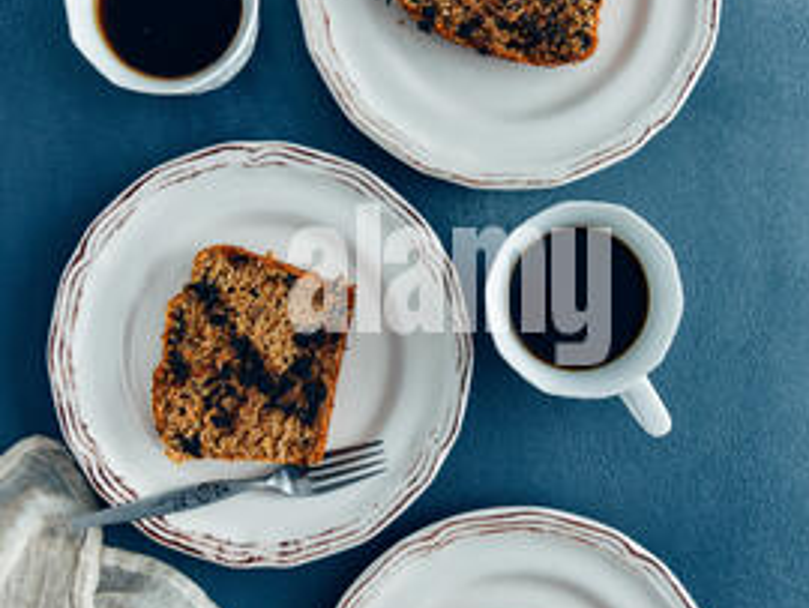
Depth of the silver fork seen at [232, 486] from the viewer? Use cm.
70.0 cm
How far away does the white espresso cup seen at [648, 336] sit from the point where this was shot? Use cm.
70.6 cm
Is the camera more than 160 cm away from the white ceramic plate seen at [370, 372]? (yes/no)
no
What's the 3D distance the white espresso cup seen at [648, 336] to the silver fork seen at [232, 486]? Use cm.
19.8 cm
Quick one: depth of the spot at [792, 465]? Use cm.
75.9 cm
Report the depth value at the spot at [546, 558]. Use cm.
73.3 cm
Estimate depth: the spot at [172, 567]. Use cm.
73.7 cm
